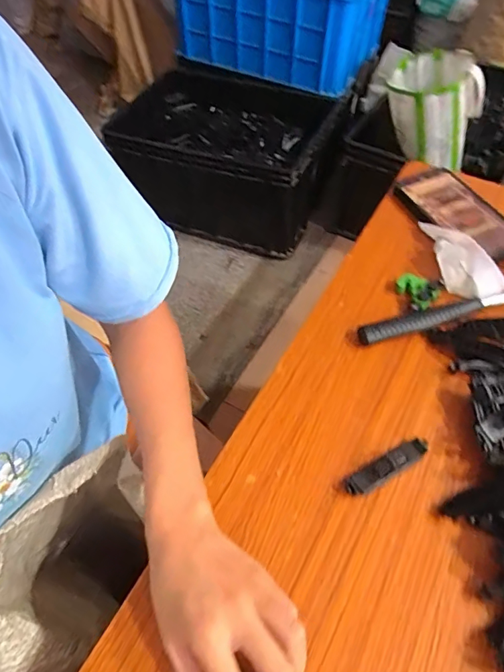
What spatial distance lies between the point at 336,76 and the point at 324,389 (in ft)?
4.38

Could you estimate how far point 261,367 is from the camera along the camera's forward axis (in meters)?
1.18

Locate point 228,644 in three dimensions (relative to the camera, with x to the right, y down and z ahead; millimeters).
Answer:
(-14, 181, 259)

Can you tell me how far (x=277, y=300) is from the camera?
1.29 metres

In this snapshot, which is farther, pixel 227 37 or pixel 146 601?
pixel 227 37

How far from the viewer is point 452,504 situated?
13.71 inches

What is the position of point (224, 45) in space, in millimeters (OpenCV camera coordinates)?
(-91, -972, 1477)

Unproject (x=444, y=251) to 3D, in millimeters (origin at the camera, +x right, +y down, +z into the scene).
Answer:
(211, -93, 483)

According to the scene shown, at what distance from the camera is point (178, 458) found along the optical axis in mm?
343

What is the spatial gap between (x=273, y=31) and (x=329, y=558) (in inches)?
59.39

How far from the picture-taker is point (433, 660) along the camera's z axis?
0.30 m

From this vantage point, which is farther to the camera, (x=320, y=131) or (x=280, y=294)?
(x=320, y=131)

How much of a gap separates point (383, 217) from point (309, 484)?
1.157ft

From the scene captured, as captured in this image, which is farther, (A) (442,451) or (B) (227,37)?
(B) (227,37)

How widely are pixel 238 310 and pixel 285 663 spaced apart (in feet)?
3.73

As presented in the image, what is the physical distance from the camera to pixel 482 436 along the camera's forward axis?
35.8 cm

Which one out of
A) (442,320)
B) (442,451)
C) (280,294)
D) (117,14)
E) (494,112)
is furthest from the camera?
(117,14)

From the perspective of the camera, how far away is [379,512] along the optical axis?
1.147ft

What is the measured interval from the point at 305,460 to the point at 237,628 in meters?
0.14

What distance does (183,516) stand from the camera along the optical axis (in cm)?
31.2

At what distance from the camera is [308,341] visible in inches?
17.55

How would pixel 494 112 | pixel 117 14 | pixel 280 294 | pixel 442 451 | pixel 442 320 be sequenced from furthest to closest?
pixel 117 14
pixel 494 112
pixel 280 294
pixel 442 320
pixel 442 451

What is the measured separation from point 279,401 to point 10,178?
0.28 m
